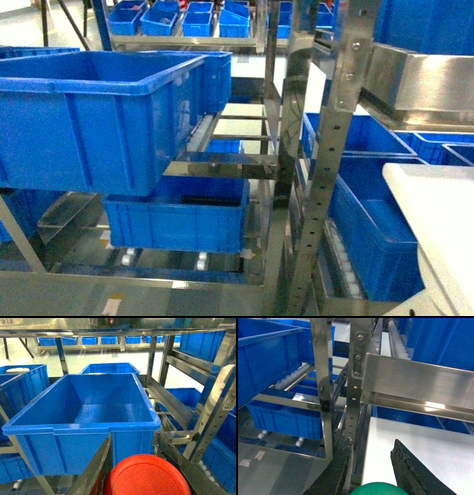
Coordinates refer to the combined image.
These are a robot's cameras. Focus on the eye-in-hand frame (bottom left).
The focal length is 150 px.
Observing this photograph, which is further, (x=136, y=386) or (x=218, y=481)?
(x=218, y=481)

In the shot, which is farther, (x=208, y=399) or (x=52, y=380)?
(x=52, y=380)

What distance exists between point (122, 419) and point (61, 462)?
363 mm

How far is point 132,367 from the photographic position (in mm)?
1022

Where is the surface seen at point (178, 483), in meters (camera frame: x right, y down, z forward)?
(0.025, 0.033, 0.065)

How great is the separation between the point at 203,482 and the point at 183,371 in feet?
3.012

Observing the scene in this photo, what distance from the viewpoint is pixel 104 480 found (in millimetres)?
70

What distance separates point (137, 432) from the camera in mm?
338

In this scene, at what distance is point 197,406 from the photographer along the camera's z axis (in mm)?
593

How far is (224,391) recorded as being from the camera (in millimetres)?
501

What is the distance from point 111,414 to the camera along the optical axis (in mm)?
727

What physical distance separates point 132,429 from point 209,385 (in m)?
0.361

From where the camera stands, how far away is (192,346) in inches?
37.99

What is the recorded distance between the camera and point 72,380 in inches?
29.58

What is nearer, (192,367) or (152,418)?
(152,418)

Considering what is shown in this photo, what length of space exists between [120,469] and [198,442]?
0.679 m

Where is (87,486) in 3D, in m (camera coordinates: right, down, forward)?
(-0.014, 0.031, 0.060)
